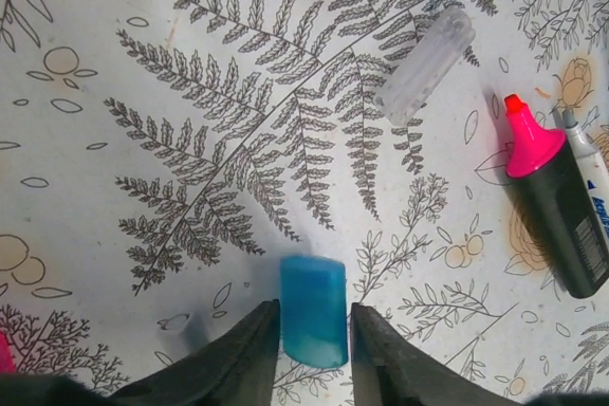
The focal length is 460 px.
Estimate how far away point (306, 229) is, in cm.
15.2
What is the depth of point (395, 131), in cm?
15.7
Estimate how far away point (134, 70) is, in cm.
12.3
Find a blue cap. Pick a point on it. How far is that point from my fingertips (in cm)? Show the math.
Where the fingertips would meet: at (309, 315), depth ≈ 14.9 cm
Blue cap: at (313, 296), depth ≈ 14.2 cm
Ahead = object depth - fingertip depth = 14.2 - 14.9 = -0.7 cm
Right of the fingertips ≈ 0.1 cm
Down from the fingertips ≈ -0.7 cm
Distance = √(ahead² + right² + down²) = √((-0.7)² + 0.1² + (-0.7)²) = 1.0 cm
